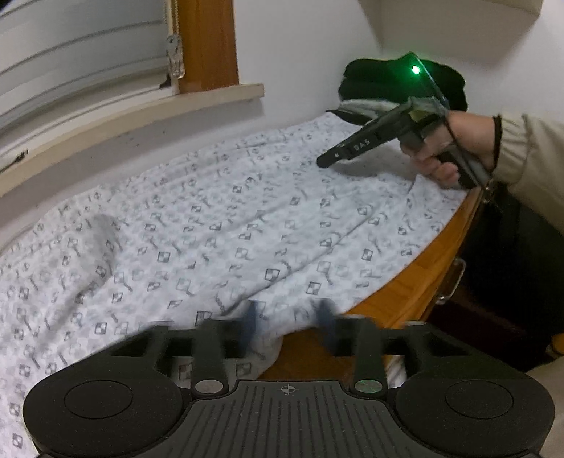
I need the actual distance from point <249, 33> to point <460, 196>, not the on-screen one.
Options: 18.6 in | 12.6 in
18.6 in
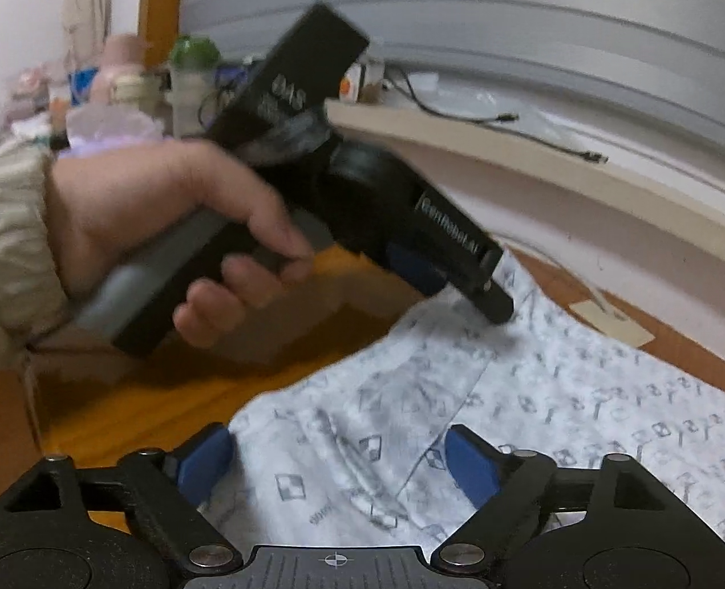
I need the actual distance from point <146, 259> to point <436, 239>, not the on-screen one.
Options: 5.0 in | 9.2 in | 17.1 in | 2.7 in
5.0 in
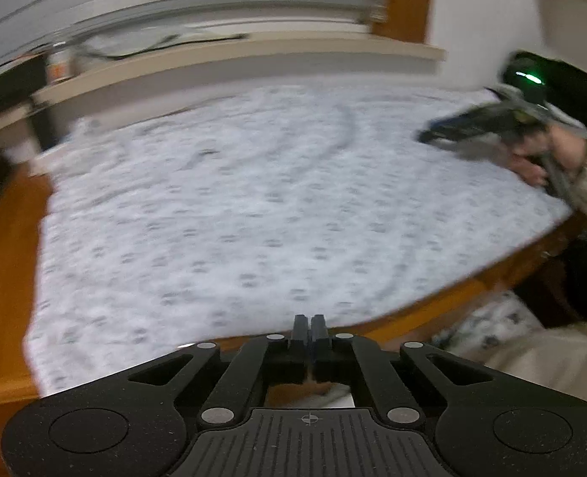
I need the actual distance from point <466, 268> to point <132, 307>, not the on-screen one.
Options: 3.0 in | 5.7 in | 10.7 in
10.7 in
